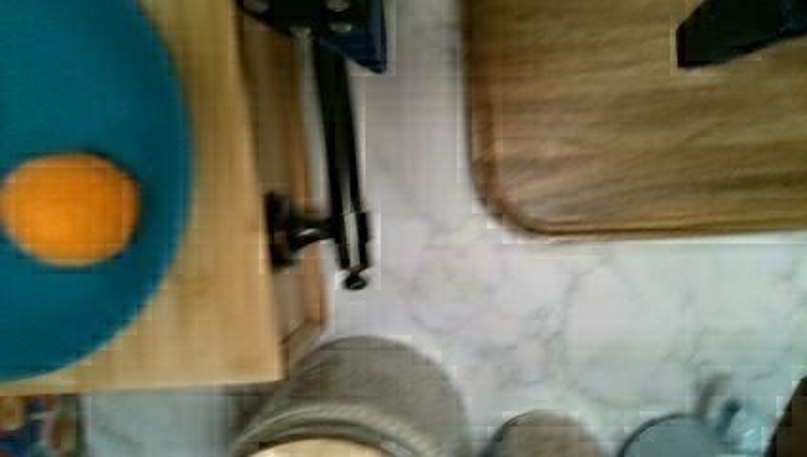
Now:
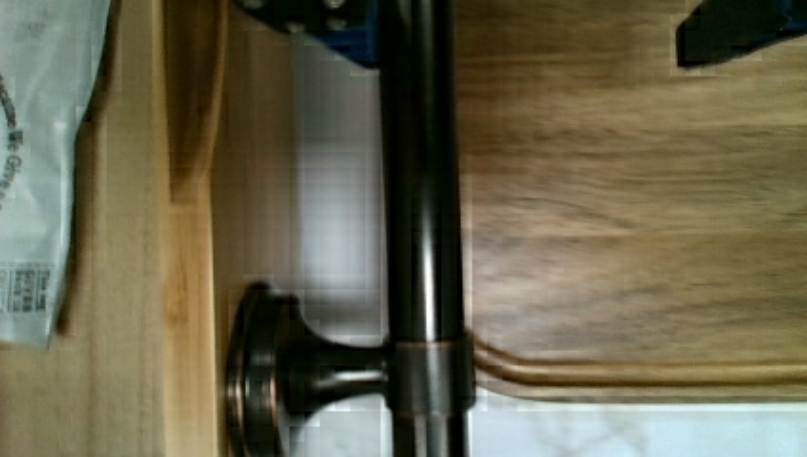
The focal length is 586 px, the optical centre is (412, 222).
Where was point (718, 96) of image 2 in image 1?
[645, 68]
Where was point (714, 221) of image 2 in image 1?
[647, 138]
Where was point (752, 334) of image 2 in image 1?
[672, 198]
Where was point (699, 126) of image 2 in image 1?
[635, 86]
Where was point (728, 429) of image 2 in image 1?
[665, 255]
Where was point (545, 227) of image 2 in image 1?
[553, 150]
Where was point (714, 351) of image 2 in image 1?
[651, 209]
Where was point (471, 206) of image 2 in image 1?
[511, 143]
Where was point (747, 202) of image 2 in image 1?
[664, 126]
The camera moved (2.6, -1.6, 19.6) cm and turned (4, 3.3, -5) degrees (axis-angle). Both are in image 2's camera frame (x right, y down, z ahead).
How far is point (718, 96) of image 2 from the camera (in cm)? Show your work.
Match in image 1: (645, 68)
Lens distortion: small
With the camera's turn undone = (645, 68) rotated by (-4, -3.3, 5) degrees = (614, 132)
Disparity in x = 614 - 718 = -104 px
Pixels from centre = 614 - 412 = 202 px
Depth = (focal length * move right - pixels from centre * move ahead) / disparity = (586 * 2.6 - 202 * 19.6) / (-104) = (1523.6 - 3959.2) / (-104) = -2435.6 / (-104) = 23.4 cm
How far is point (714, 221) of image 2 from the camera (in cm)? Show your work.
Match in image 1: (647, 138)
Lens distortion: small
With the camera's turn undone = (647, 138) rotated by (-4, -3.3, 5) degrees = (612, 199)
Disparity in x = 612 - 714 = -102 px
Pixels from centre = 612 - 412 = 200 px
Depth = (focal length * move right - pixels from centre * move ahead) / disparity = (586 * 2.6 - 200 * 19.6) / (-102) = (1523.6 - 3920) / (-102) = -2396.4 / (-102) = 23.5 cm
